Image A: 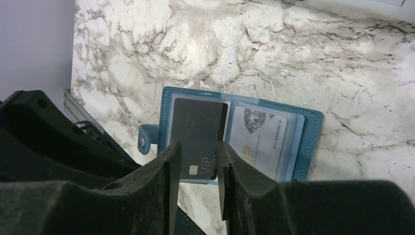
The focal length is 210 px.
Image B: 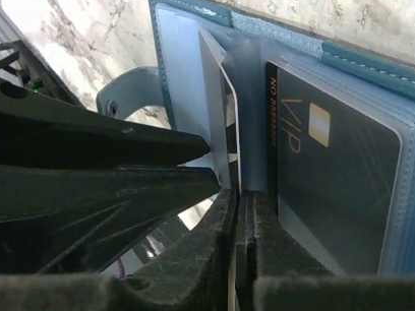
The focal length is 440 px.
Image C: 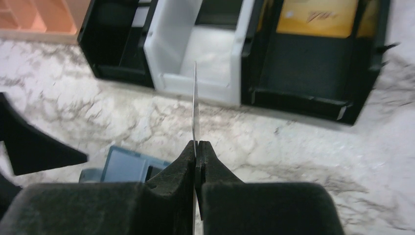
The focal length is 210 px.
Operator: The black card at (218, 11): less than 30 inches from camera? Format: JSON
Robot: {"result": true}
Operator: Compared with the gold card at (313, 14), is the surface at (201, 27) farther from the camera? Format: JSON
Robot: {"result": true}
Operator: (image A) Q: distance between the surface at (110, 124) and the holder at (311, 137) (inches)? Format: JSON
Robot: {"result_in": 15.4}
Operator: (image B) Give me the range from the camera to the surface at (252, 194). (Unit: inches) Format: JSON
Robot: {"result_in": 5.5}
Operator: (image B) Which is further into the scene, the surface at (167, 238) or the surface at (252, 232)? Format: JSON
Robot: {"result": "surface at (167, 238)"}
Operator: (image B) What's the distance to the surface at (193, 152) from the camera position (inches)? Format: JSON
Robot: {"result_in": 7.5}
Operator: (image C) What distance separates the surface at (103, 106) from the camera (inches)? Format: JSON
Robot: {"result_in": 14.2}
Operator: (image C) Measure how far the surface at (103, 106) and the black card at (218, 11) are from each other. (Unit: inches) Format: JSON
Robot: {"result_in": 9.5}
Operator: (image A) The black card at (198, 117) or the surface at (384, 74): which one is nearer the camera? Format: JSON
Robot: {"result": "surface at (384, 74)"}
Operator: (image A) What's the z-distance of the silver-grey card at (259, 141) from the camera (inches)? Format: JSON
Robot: {"result_in": 7.6}
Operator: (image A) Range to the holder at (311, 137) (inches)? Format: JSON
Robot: {"result_in": 6.7}
